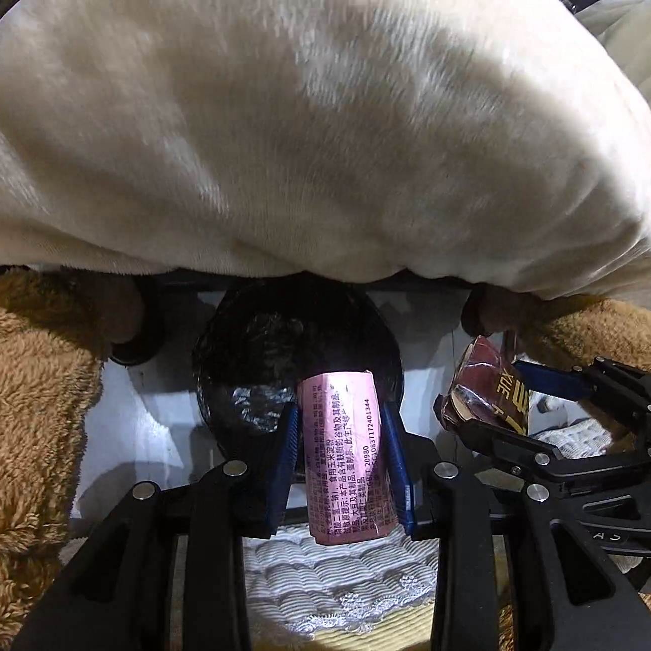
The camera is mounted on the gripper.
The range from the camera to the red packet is 147 millimeters.
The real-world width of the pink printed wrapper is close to 27 millimeters.
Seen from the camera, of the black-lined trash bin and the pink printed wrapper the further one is the black-lined trash bin.
